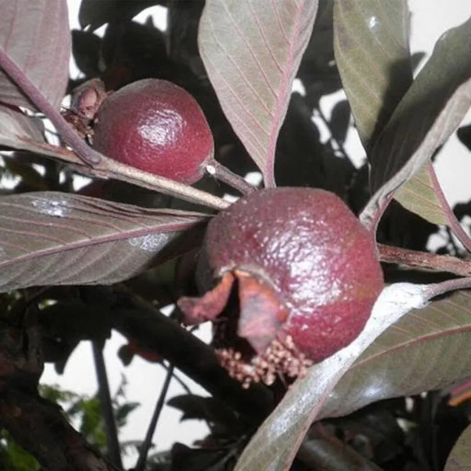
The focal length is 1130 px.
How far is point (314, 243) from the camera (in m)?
0.254
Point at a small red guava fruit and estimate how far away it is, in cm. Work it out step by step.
Location: (284, 282)
Edges: (226, 367), (341, 199)
Size in pixels = √((341 − 226)² + (367 − 199)²) = 204 px
True size ≈ 4.5 cm
Distance = focal length × true size / size in pixels = 1130 × 4.5 / 204 = 24.9 cm
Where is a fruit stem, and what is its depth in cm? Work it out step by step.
Location: (229, 177)
Edges: (208, 164), (252, 191)
Size in pixels = √((252 − 208)² + (191 − 164)²) = 52 px
True size ≈ 1.5 cm
Distance = focal length × true size / size in pixels = 1130 × 1.5 / 52 = 32.6 cm
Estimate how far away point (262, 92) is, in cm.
32.1
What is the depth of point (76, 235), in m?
0.323
